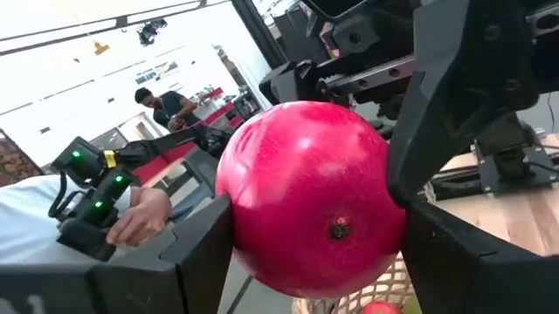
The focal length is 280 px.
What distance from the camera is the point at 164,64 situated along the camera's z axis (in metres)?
4.52

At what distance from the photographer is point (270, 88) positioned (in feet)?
0.67

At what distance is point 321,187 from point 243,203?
0.086 ft

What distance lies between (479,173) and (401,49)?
64.9 centimetres

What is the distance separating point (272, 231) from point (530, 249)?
1.982ft

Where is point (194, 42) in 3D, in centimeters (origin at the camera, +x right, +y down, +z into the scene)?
(-149.3, -196.8, 476.2)

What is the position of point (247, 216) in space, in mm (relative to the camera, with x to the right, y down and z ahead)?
(-11, 19, 91)

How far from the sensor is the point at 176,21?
4554mm

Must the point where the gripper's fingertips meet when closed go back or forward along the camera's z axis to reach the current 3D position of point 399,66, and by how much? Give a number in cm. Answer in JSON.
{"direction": "forward", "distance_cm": 4.7}

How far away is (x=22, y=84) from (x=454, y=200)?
477.9cm

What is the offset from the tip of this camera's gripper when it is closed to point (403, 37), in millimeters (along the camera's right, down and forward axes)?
(57, -87, 50)

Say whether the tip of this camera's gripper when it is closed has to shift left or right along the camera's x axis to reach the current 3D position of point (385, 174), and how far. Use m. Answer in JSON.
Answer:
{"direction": "right", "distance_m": 0.024}

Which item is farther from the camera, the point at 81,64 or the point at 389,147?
the point at 81,64

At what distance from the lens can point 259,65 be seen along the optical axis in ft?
13.59

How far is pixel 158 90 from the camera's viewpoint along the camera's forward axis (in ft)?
14.58

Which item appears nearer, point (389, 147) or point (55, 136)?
point (389, 147)

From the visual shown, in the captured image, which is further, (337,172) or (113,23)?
(113,23)

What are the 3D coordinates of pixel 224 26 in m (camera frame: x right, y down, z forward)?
(-0.829, -1.896, 4.044)

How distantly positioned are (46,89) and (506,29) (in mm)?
4850

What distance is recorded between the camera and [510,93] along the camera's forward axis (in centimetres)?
11.2

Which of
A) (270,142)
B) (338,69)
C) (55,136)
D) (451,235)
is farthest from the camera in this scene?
(55,136)

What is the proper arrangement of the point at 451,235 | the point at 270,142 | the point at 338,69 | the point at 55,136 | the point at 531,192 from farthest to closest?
the point at 55,136, the point at 531,192, the point at 338,69, the point at 270,142, the point at 451,235

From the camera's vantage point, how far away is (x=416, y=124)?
3.84 inches

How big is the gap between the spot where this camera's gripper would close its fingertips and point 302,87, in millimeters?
100

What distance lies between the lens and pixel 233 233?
0.321 feet

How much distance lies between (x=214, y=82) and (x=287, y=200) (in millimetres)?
5203

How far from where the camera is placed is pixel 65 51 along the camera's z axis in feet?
12.45
